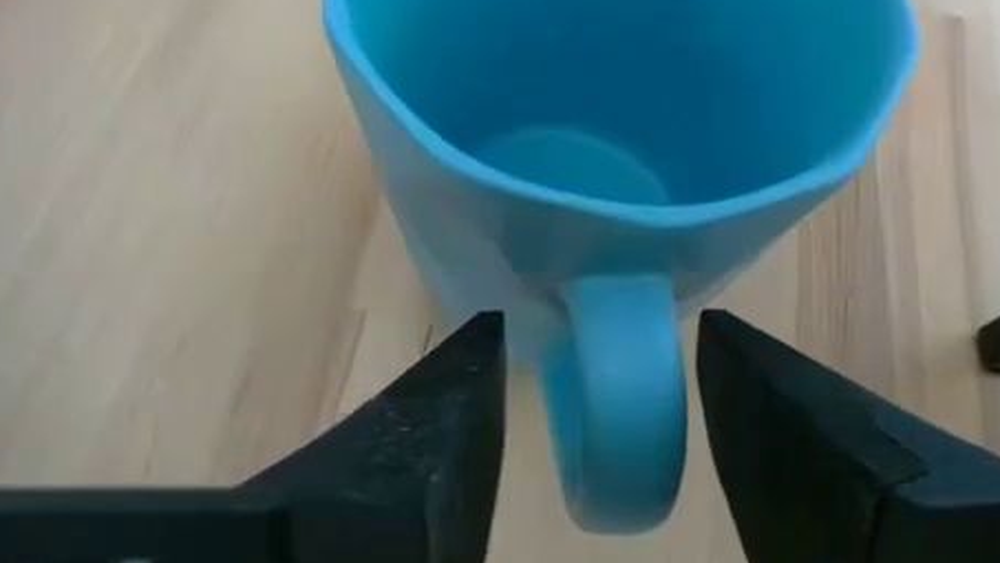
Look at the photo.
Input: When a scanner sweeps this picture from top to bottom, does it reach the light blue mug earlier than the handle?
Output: Yes.
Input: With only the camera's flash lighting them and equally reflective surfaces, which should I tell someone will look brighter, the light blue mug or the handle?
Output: The handle.
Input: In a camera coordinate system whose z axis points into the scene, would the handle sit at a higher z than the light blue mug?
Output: No.
